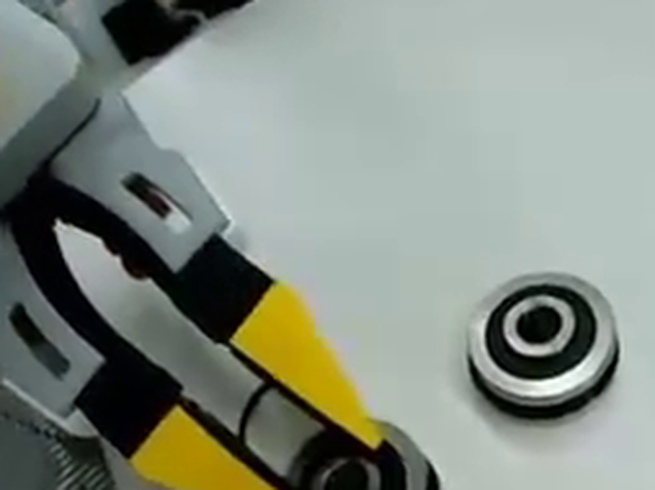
From the image, the width of the loose wheel at pixel (545, 339) is estimated at 1.7 in.
The Euclidean distance from the clamped wheel at pixel (349, 480) to the loose wheel at pixel (545, 339) measures 2.6 in.
In this image, the depth of the loose wheel at pixel (545, 339) is roughly 5.7 in.
